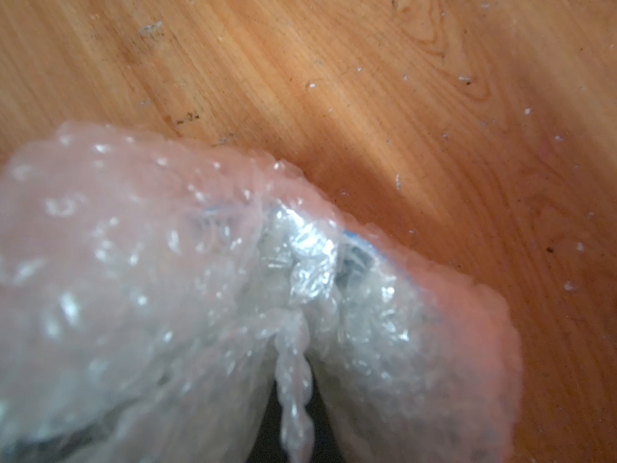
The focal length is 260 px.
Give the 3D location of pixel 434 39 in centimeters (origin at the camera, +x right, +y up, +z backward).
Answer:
(6.2, 8.9, -13.0)

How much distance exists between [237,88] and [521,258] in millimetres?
155

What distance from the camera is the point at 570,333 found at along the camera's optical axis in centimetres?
12.3

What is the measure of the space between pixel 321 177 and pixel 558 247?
11.3 cm

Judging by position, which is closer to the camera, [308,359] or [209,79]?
[308,359]

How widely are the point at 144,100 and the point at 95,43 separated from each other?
0.041 metres

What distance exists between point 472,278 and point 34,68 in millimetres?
239

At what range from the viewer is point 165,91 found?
0.126 metres

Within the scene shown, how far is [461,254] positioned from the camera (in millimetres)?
124

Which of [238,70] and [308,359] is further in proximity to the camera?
[238,70]

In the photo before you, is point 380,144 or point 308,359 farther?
point 380,144

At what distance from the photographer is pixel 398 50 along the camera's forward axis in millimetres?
130

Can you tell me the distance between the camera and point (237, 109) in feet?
0.413

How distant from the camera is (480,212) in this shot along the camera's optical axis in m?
0.126

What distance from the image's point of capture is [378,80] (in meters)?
0.128

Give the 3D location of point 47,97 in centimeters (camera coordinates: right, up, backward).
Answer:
(-13.4, 6.4, -12.4)

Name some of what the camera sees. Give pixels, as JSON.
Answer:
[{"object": "bowl", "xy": [359, 242]}]

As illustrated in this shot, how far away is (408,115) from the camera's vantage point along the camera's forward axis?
0.419 ft
